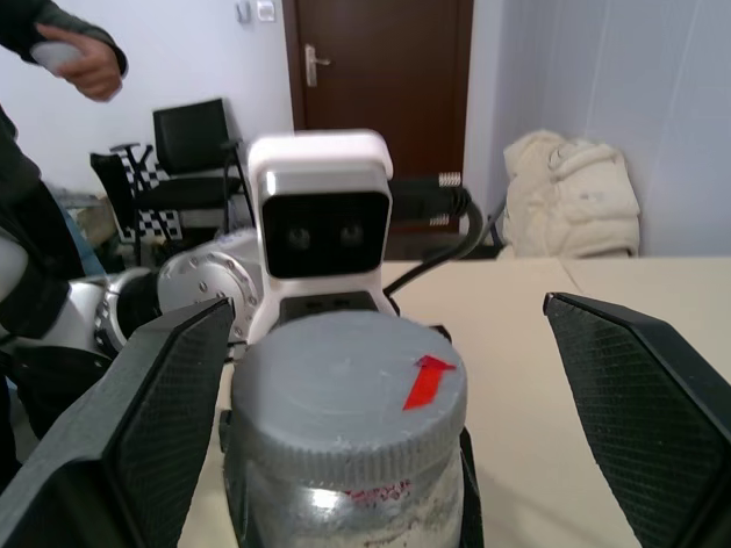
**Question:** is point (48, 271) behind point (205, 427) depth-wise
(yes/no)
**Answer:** Yes.

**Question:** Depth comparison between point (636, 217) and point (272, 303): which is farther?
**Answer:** Point (636, 217).

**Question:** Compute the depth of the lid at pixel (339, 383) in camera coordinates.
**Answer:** About 8.7 centimetres.

